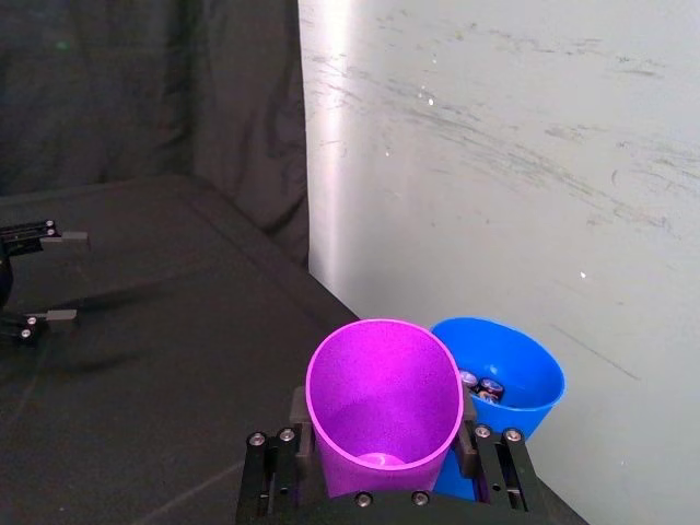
**Estimate the true distance between the surface at <323, 37> and the surface at <370, 161>. Give it in cm. Roughly is fine. Leave out the unit.**
28

**Which is closer to where the photo was taken from, the surface at <561, 237> or the surface at <660, 222>?**
surface at <660, 222>

**Which is the closer of the two, the surface at <154, 291> or the surface at <370, 161>?**
surface at <154, 291>

